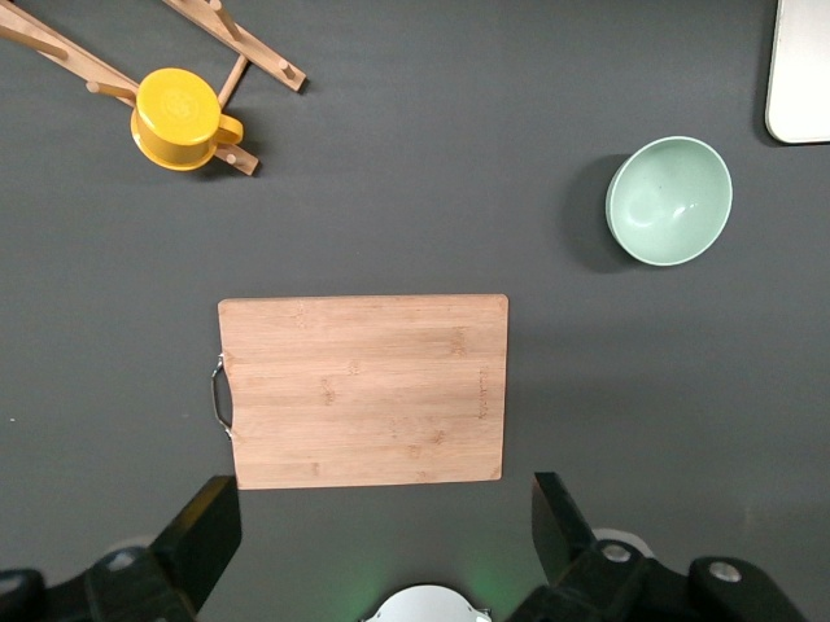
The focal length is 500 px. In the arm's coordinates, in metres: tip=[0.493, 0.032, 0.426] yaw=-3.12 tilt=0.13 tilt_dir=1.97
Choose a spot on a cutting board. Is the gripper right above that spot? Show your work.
Cutting board: pixel (362, 389)
Going straight down, the gripper lands at: (391, 292)
Gap right in the image ≈ -0.039 m
Gap up in the image ≈ -0.115 m
Image right, in the arm's axes = (cos(yaw), sin(yaw)) = (cos(-3.12), sin(-3.12)) = (-1.000, -0.022)
Image up, in the arm's axes = (-sin(yaw), cos(yaw)) = (0.022, -1.000)
Move = gap right × image right + gap up × image up = -0.039 × (-1.000, -0.022) + (-0.115) × (0.022, -1.000) = (0.036, 0.116) m
Target = tip + move = (0.493, 0.032) + (0.036, 0.116) = (0.529, 0.148) m
Length of the move = √(0.036² + 0.116²) = 0.121 m
Lined up (within 0.02 m)? 0.121 ≥ 0.02, so no
